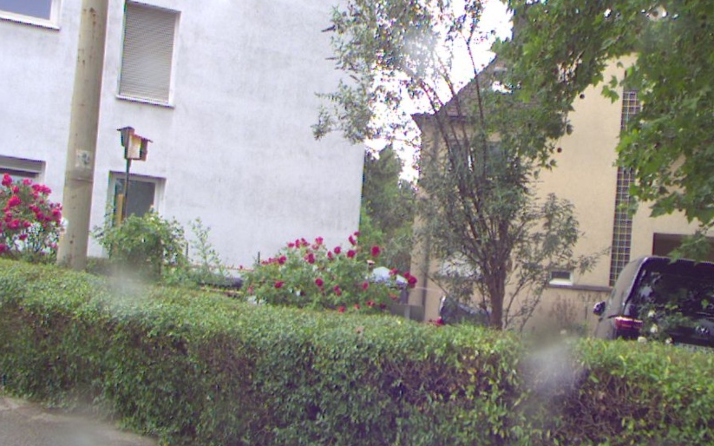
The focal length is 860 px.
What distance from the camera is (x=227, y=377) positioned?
5508 mm

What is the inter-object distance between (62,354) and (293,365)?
247 centimetres

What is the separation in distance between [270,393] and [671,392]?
249 cm

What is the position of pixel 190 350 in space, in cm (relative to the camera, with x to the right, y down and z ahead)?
(-111, 82, 574)

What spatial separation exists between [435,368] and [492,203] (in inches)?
90.7

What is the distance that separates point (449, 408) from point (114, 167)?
34.4 ft

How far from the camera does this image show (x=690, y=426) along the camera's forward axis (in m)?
3.68

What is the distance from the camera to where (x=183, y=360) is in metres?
5.78

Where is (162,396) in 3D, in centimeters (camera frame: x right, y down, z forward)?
(-144, 125, 634)

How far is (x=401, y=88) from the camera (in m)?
6.91

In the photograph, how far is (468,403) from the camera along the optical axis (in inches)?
178

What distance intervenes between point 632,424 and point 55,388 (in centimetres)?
483

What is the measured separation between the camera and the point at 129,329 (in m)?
6.15

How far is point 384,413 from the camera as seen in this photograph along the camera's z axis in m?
4.77

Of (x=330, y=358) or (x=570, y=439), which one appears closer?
(x=570, y=439)

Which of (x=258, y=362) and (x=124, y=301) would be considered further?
(x=124, y=301)

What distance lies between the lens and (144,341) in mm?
6076

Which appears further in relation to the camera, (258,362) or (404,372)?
(258,362)

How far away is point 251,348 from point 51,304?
7.09 ft

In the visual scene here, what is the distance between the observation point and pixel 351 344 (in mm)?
4881

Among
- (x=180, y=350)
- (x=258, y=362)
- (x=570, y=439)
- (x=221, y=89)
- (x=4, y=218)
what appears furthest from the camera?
(x=221, y=89)

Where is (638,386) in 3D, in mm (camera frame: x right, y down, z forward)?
(1314, 736, 3913)

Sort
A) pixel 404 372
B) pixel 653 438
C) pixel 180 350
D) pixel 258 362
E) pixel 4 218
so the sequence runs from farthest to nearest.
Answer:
pixel 4 218 > pixel 180 350 > pixel 258 362 > pixel 404 372 > pixel 653 438
